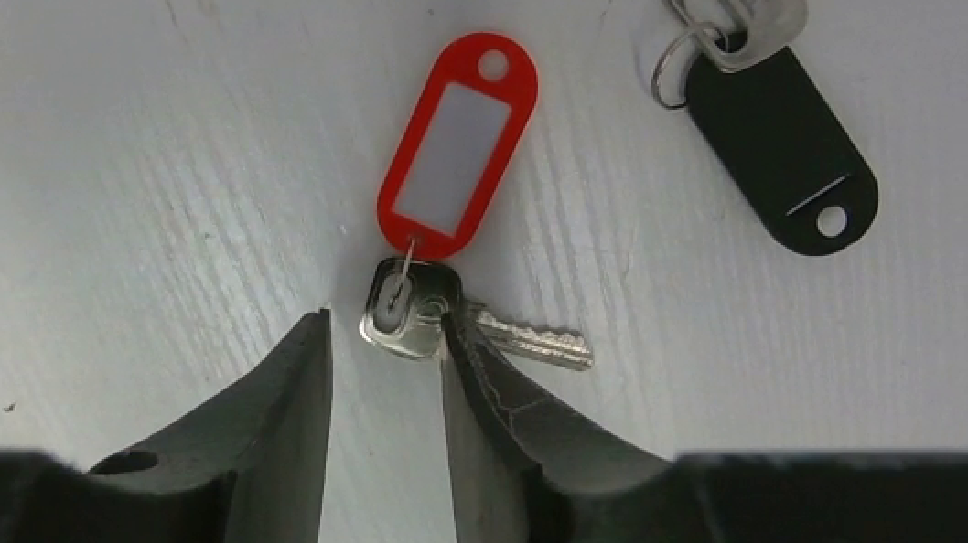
Would nudging the black tag at x=767, y=123 leftward in the camera's view give it more room from the red tag at x=478, y=97?
1) no
2) yes
1

After a horizontal mirror of the image, is the black tag at x=767, y=123 found to the left or right of the red tag at x=478, y=97?
1) right
2) left
2

